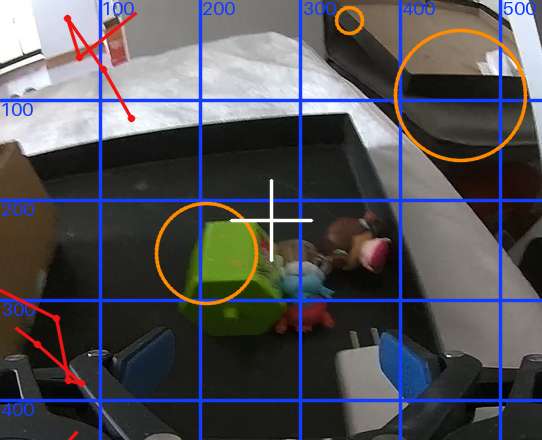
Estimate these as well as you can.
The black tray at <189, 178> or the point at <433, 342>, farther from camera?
The black tray at <189, 178>.
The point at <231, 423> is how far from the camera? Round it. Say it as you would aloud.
Six inches.
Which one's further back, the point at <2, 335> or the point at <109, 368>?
The point at <2, 335>.
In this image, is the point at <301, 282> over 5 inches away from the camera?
Yes.
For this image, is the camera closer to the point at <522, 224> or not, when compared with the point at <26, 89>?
Yes.
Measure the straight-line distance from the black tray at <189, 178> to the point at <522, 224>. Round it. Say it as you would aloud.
Twenty-one inches.
